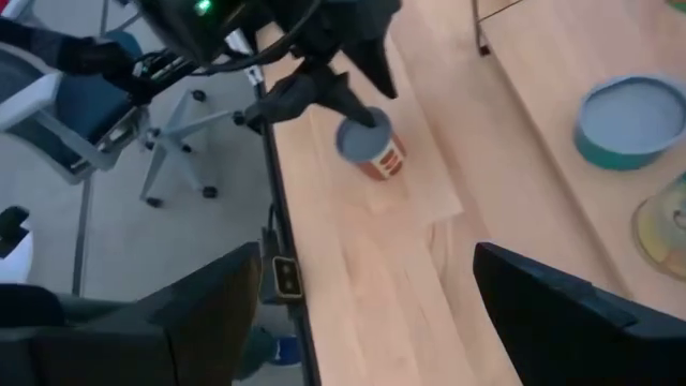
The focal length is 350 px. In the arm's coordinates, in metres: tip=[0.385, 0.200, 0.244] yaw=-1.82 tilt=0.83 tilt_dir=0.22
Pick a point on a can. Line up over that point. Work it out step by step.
Can: at (370, 149)
Where the gripper would land: (471, 302)
Error right in the picture ≈ -0.073 m
Error up in the picture ≈ 0.148 m
Picture right, in the arm's axes = (cos(yaw), sin(yaw)) = (cos(-1.82), sin(-1.82)) = (-0.247, -0.969)
Picture up, in the arm's axes = (-sin(yaw), cos(yaw)) = (0.969, -0.247)
Move = error right × picture right + error up × picture up = -0.073 × (-0.247, -0.969) + 0.148 × (0.969, -0.247) = (0.161, 0.034) m
Target = tip + move = (0.385, 0.200) + (0.161, 0.034) = (0.546, 0.234) m
Length of the move = √(0.161² + 0.034²) = 0.165 m
Lined up to begin with (within 0.02 m)? 0.165 ≥ 0.02, so no
